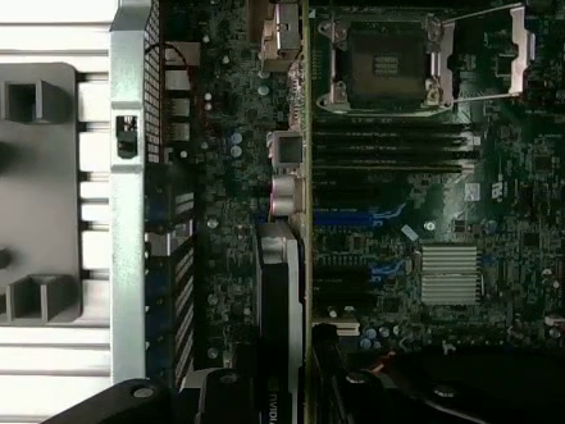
[INFO] the spot at (383,345) distance to camera: 39 centimetres
[INFO] the CPU socket observed depth: 38 centimetres
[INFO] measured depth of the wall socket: Not in this picture
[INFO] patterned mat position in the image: Patterned mat not visible
